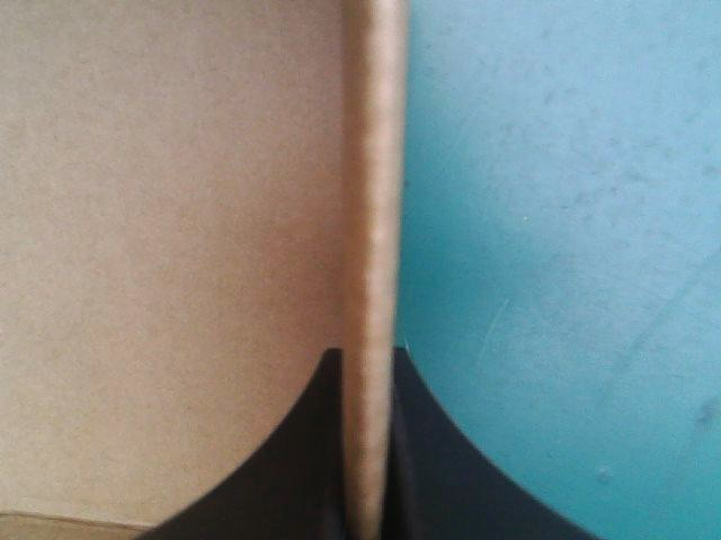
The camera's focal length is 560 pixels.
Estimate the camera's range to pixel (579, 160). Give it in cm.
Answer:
16.6 centimetres
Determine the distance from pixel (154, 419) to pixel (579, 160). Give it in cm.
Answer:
16.0 centimetres
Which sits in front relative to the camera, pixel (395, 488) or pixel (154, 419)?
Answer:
pixel (395, 488)
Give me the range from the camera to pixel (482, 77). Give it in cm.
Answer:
16.3 centimetres
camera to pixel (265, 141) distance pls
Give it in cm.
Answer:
16.4 centimetres
